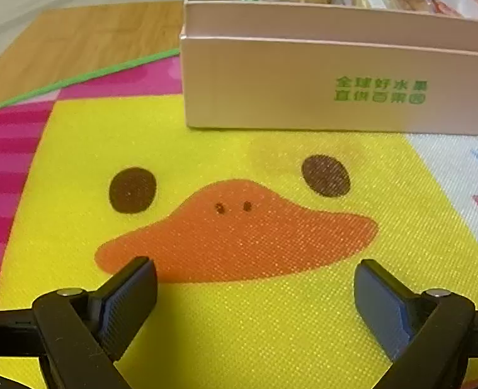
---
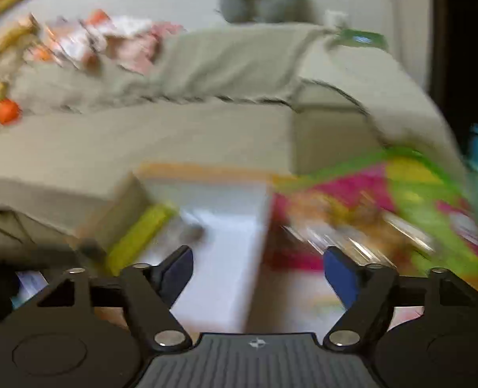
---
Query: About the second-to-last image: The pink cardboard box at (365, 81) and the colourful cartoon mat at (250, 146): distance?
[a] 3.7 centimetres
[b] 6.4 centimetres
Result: b
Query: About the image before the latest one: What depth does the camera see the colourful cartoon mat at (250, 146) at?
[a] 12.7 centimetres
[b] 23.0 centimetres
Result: b
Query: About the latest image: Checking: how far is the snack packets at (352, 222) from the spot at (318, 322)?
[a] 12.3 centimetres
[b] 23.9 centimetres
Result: a
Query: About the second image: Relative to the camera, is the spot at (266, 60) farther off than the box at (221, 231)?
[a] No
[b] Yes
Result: b
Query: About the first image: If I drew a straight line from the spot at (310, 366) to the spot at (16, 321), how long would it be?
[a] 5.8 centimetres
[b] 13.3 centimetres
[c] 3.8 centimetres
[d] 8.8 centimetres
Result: d
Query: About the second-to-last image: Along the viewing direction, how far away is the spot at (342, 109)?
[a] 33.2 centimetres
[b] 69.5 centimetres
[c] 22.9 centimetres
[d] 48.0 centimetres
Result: c
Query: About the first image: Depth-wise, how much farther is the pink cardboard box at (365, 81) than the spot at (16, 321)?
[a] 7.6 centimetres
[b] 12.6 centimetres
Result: b
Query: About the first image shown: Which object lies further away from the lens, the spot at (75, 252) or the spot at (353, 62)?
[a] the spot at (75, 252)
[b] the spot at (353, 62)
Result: b
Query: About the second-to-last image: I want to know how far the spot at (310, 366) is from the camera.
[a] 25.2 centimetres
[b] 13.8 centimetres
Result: b
